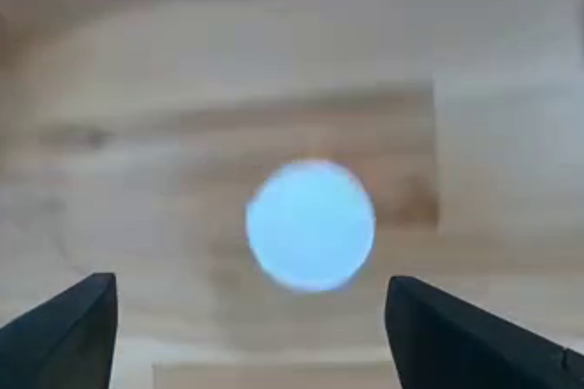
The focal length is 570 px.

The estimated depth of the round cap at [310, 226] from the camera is 12.0cm.
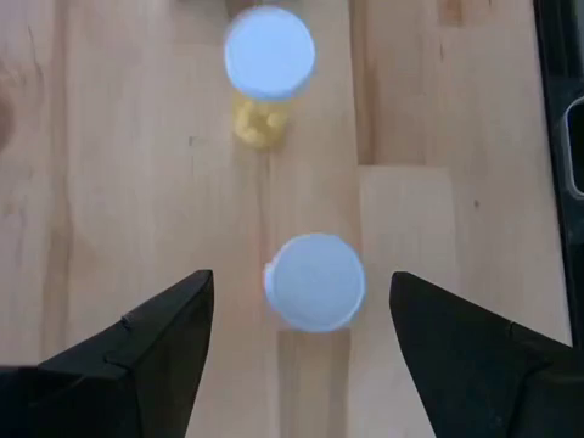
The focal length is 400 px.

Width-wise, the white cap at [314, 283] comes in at 2.7cm.
